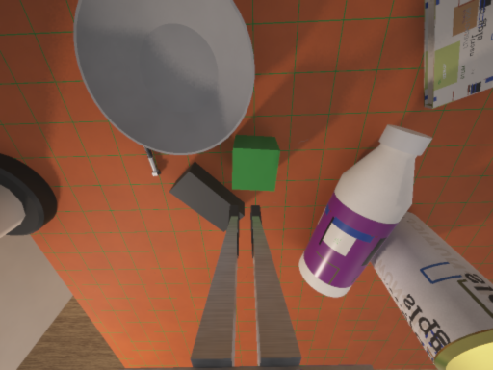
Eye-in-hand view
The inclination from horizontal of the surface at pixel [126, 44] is 38°.
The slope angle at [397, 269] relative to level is 90°.
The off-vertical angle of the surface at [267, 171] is 90°.
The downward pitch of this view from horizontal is 60°.
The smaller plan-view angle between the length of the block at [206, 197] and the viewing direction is 46°.
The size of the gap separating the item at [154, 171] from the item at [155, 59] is 0.022 m.
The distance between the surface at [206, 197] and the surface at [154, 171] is 0.056 m.
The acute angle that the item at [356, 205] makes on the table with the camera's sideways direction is 78°.
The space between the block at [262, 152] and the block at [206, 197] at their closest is 0.020 m.
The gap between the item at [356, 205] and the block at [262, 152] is 0.057 m.
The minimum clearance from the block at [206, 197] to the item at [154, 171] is 0.015 m.
